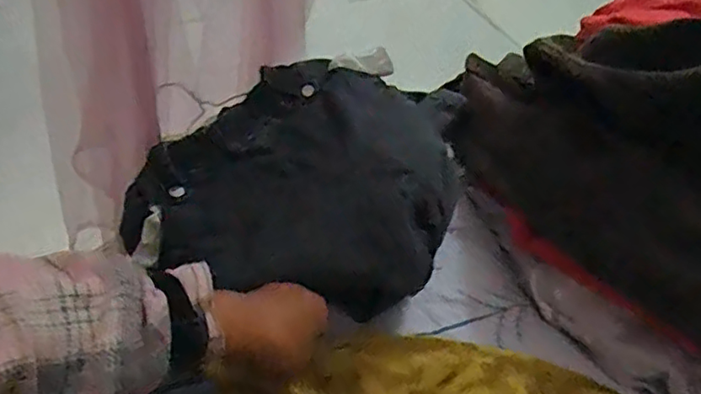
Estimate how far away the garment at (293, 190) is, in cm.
65.4
